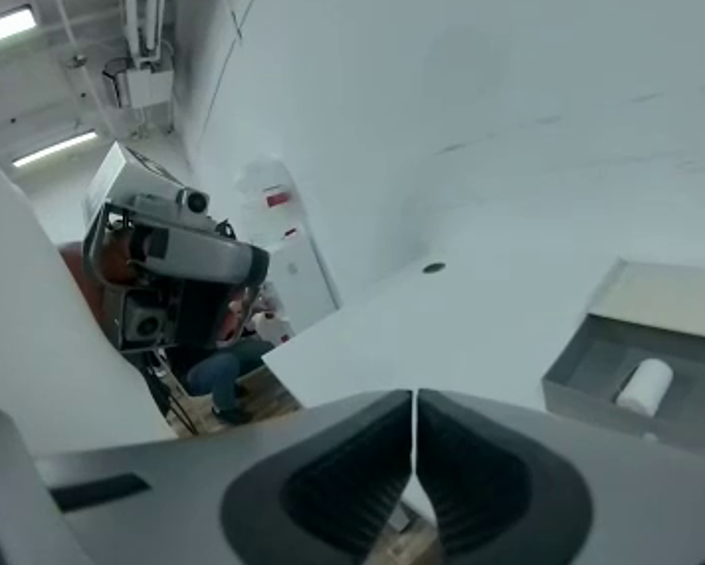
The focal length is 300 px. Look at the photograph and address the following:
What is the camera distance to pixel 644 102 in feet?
0.930

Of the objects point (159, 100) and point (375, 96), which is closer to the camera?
point (375, 96)

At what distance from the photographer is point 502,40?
424 millimetres

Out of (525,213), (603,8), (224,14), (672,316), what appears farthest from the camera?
(224,14)

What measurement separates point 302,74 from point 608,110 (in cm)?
108.9

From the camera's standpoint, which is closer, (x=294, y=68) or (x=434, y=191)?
(x=434, y=191)

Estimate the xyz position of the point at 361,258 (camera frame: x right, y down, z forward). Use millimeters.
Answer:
(36, -101, 1285)

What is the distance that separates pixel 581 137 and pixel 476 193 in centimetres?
28.6

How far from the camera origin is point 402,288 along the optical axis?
729 mm

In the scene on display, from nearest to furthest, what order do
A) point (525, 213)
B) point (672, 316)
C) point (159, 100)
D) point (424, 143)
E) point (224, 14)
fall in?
point (672, 316) → point (525, 213) → point (424, 143) → point (224, 14) → point (159, 100)

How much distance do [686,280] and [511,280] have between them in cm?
33.4

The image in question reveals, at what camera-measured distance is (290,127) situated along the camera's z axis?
129.6 centimetres

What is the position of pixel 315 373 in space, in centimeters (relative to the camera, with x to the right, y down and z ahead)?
(-6.6, 16.0, 53.2)

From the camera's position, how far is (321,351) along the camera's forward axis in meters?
0.597

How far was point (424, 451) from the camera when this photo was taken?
102mm

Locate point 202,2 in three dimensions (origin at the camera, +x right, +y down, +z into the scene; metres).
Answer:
(-1.241, -2.000, 1.633)

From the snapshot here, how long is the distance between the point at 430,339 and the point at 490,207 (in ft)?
1.233

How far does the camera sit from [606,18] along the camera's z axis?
0.849ft

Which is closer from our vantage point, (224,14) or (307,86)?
(307,86)

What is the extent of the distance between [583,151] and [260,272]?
57.6cm

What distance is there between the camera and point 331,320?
0.719 metres

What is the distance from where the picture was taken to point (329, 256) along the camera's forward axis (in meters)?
1.556

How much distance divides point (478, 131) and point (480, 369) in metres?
0.513
